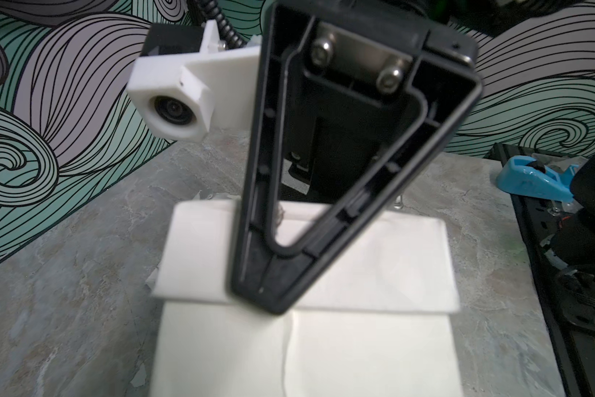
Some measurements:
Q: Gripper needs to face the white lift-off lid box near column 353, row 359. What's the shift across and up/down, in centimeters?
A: 1.3 right, 3.3 up
